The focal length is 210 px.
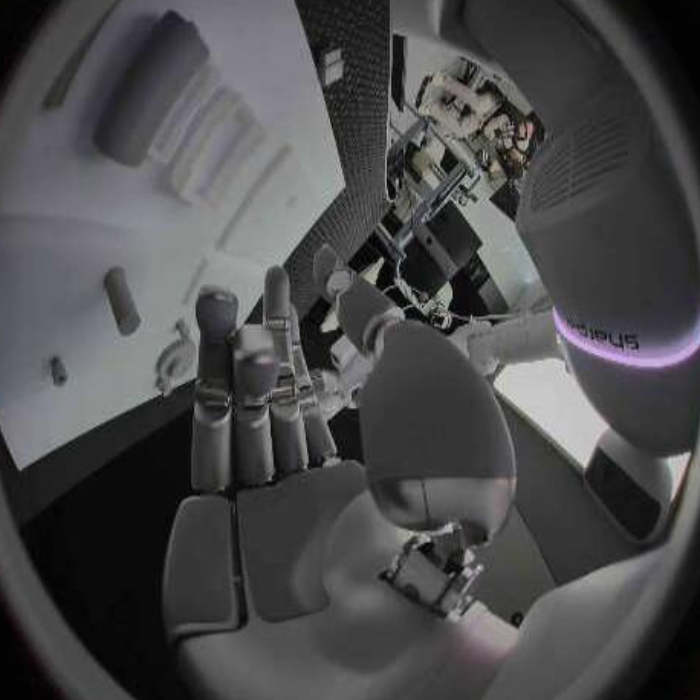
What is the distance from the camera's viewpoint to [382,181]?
1.310 feet

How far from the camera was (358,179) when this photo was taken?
32.0 centimetres

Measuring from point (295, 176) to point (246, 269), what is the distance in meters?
0.121

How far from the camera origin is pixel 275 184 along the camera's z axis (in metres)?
0.181

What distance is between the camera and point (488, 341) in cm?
46.6

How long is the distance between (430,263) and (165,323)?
3.924ft

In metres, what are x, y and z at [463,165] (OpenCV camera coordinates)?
(0.686, -0.870, 0.922)

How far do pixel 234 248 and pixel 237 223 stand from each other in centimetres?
3.0

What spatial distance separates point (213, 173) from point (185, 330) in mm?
154

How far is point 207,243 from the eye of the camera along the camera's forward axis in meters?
0.161

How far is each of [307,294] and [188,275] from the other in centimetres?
44.9

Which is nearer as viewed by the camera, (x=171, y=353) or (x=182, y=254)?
(x=182, y=254)

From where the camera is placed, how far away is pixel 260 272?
11.40 inches

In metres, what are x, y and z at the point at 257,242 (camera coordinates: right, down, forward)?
(-0.116, -0.108, 0.228)

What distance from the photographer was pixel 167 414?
302mm

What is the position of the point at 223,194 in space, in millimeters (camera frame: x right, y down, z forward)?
(-99, -98, 125)

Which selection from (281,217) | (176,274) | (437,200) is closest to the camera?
(176,274)

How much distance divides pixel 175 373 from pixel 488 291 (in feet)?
9.864

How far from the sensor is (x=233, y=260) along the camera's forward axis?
0.214m

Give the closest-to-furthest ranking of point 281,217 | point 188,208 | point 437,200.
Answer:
point 188,208 → point 281,217 → point 437,200

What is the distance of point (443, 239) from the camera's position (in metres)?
1.032

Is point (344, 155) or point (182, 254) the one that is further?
point (344, 155)

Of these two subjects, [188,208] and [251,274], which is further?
[251,274]
